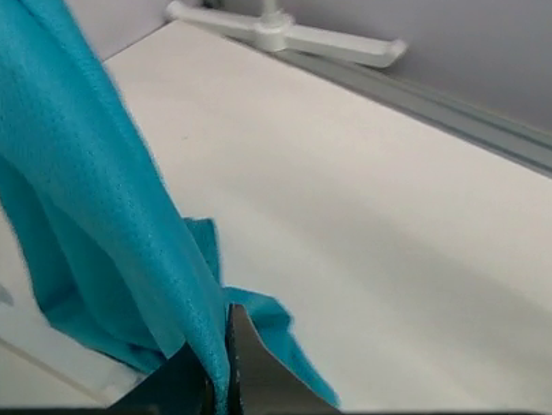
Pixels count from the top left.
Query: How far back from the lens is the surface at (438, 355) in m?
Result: Close to 0.403 meters.
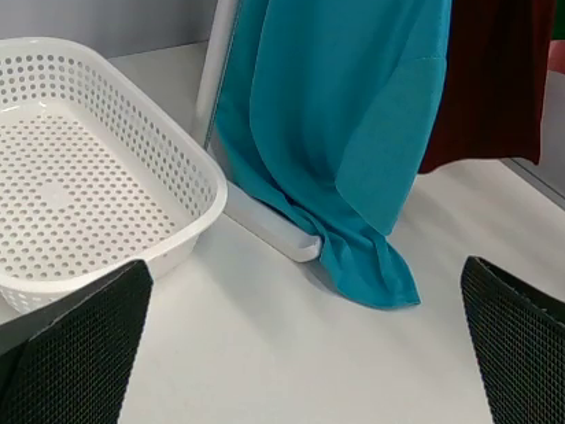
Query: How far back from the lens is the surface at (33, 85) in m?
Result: Close to 0.675 meters.
